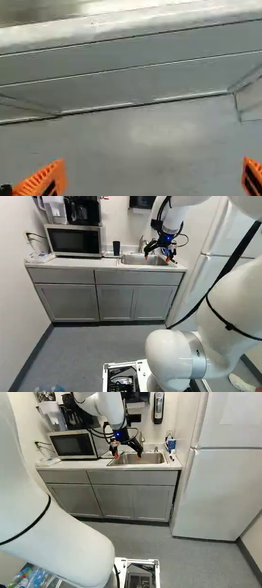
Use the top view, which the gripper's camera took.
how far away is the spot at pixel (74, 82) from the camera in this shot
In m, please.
Its depth is about 0.612 meters.
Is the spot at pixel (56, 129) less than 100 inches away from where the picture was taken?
yep
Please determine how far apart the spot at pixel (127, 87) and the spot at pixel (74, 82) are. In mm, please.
~195 millimeters
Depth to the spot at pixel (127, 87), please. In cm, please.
I'd say 75.2 centimeters.
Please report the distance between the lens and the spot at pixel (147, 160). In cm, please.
Roughly 113.9 centimeters.
